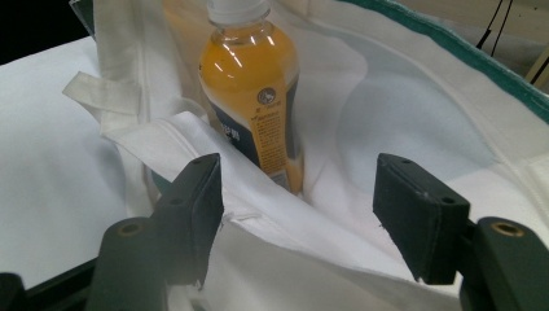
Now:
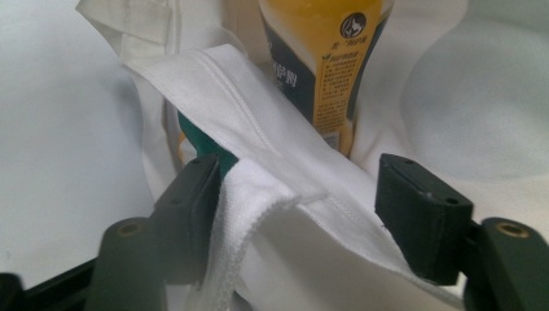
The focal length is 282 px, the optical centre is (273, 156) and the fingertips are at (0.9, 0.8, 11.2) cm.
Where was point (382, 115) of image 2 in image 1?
[324, 150]
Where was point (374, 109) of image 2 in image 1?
[317, 146]
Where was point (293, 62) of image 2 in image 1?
[232, 123]
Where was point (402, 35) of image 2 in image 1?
[327, 86]
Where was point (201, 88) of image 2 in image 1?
[163, 147]
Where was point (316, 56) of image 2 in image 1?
[246, 118]
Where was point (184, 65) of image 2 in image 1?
[150, 131]
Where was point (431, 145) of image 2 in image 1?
[362, 171]
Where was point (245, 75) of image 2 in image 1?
[199, 134]
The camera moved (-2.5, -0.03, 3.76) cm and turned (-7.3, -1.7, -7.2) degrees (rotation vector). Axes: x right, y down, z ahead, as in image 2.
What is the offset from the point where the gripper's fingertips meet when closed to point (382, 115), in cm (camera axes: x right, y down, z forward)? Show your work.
In image 1: (324, 150)
Lens distortion: small
Corrected for the turn = (324, 150) rotated by (7.3, 1.7, 7.2) degrees = (336, 121)
Parallax in x = 336 - 382 = -46 px
Pixels from centre = 336 - 273 = 63 px
Depth = (focal length * move right - pixels from centre * move ahead) / parallax = (282 * (-2.5) - 63 * 3.76) / (-46) = (-705 - 236.88) / (-46) = -941.88 / (-46) = 20.5 cm
Right of the camera = (x - centre x) * depth / focal length = (382 - 273) * 20.5 / 282 = 7.9 cm
Down from the camera = (y - centre y) * depth / focal length = (115 - 156) * 20.5 / 282 = -3.0 cm
Offset = (right, down, depth) - fingertips = (7.9, -3.0, 20.5) - (0.9, 0.8, 11.2) = (7.0, -3.8, 9.3) cm
Between the fingers? no
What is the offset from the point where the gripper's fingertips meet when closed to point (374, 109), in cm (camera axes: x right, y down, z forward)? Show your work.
In image 1: (317, 146)
Lens distortion: small
Corrected for the turn = (317, 146) rotated by (7.3, 1.7, 7.2) degrees = (329, 116)
Parallax in x = 329 - 374 = -45 px
Pixels from centre = 329 - 273 = 56 px
Depth = (focal length * move right - pixels from centre * move ahead) / parallax = (282 * (-2.5) - 56 * 3.76) / (-45) = (-705 - 210.56) / (-45) = -915.56 / (-45) = 20.3 cm
Right of the camera = (x - centre x) * depth / focal length = (374 - 273) * 20.3 / 282 = 7.3 cm
Down from the camera = (y - centre y) * depth / focal length = (109 - 156) * 20.3 / 282 = -3.4 cm
Offset = (right, down, depth) - fingertips = (7.3, -3.4, 20.3) - (0.9, 0.8, 11.2) = (6.4, -4.2, 9.1) cm
Between the fingers? no
